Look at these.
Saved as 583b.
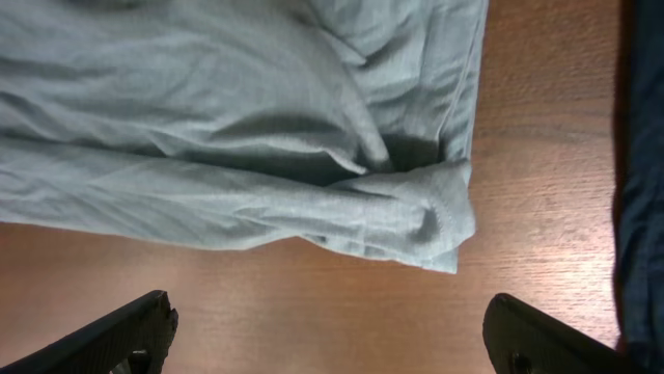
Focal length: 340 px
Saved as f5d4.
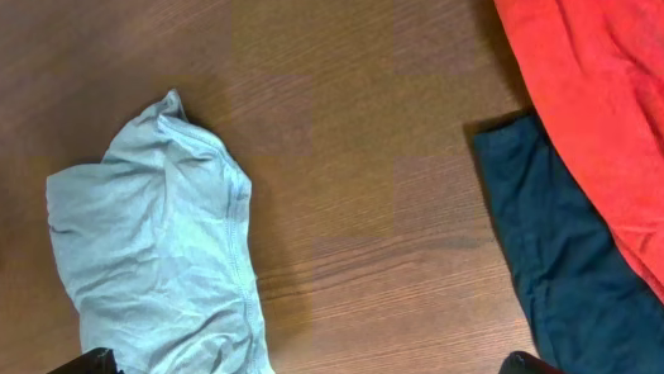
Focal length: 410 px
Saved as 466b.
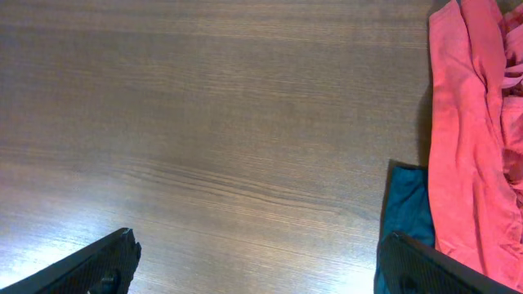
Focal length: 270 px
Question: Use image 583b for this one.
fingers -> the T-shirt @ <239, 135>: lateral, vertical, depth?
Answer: 6.2 cm to the left, 0.7 cm up, 15.1 cm forward

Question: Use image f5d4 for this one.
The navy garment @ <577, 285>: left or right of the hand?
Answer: right

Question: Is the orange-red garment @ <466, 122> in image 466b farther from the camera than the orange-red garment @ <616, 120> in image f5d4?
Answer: yes

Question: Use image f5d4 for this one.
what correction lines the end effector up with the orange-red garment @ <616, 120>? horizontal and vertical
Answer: 20.2 cm to the right, 2.0 cm up

